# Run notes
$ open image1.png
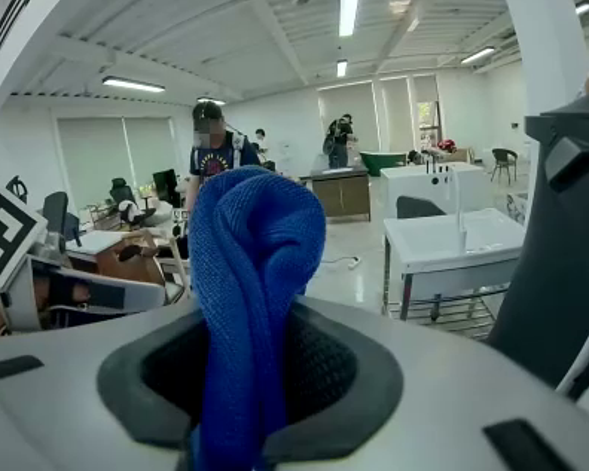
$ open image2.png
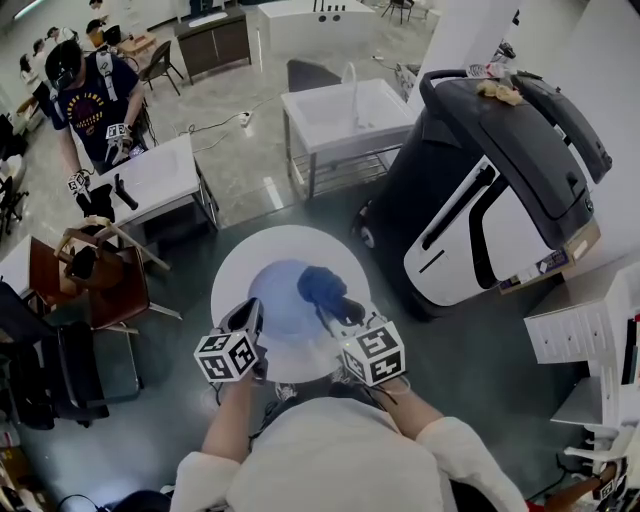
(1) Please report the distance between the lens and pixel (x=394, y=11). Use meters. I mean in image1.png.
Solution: 2.03 meters or so.
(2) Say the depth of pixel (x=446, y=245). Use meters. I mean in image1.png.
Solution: It's 0.94 meters away.
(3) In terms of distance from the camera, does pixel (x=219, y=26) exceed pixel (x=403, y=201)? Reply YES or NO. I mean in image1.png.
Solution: YES
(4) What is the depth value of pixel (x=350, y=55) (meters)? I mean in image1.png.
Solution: Pixel (x=350, y=55) sits about 3.64 meters away.
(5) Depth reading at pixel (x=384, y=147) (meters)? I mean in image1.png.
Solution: I'd estimate 4.68 meters.
